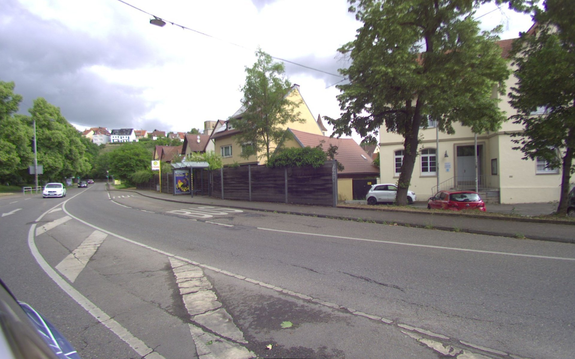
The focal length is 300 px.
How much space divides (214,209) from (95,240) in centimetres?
793

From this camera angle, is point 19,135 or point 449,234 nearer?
point 449,234

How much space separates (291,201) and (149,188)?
31.4 metres

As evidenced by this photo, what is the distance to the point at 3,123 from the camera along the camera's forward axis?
112ft

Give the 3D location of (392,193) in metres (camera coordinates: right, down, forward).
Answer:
(8.11, 1.10, 22.17)

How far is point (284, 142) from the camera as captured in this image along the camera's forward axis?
719 inches

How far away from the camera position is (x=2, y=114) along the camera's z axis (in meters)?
36.1

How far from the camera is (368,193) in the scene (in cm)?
2295

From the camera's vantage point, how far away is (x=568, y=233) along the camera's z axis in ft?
22.2

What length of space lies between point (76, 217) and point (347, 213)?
471 inches

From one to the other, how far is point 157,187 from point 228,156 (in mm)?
9483

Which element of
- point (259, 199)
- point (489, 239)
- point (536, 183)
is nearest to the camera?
point (489, 239)

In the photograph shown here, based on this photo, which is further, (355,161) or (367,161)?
(367,161)

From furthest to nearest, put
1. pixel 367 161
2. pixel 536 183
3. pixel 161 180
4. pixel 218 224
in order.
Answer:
pixel 367 161
pixel 161 180
pixel 536 183
pixel 218 224

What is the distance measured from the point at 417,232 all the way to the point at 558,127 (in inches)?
183

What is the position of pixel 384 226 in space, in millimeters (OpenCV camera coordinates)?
(3074, 1399, 9016)

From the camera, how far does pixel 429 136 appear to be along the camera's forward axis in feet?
76.8

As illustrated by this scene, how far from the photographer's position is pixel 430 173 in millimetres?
23617

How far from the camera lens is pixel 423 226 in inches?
337

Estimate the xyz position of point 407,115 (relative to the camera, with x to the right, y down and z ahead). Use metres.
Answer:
(5.95, -2.95, 14.30)

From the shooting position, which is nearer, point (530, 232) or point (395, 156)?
point (530, 232)

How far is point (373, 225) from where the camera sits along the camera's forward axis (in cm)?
927

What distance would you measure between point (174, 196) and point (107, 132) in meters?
16.1
